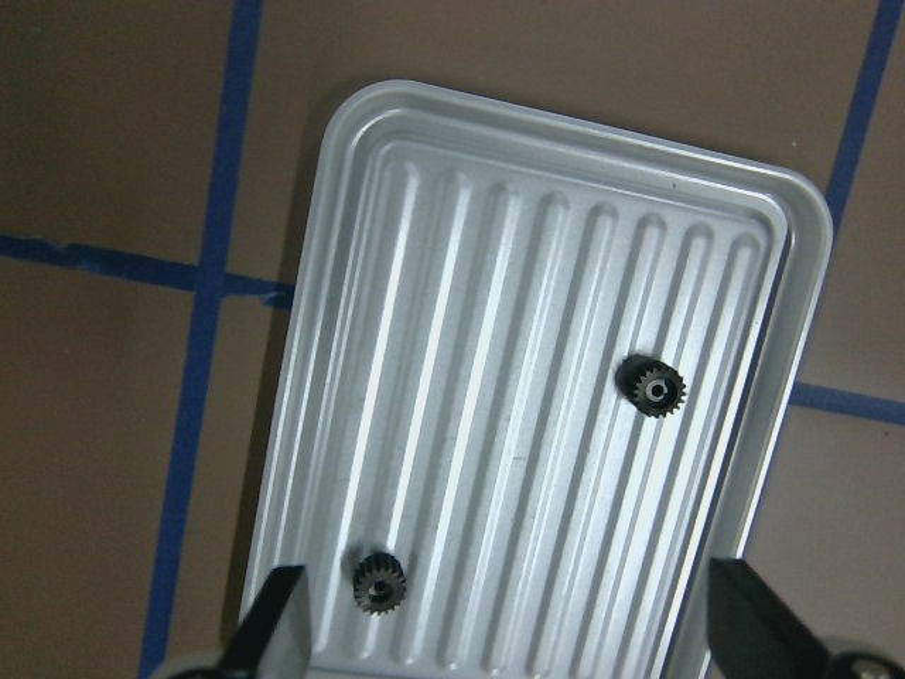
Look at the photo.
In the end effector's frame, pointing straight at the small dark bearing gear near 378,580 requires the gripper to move down.
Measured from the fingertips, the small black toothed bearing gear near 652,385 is 0.128 m away.
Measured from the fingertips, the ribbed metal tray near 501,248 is 0.133 m away.
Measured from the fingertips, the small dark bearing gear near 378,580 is 0.117 m away.
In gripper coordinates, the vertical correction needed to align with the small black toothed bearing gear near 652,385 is 0.028 m up.
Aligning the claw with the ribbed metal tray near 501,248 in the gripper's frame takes 0.006 m right and 0.082 m up.
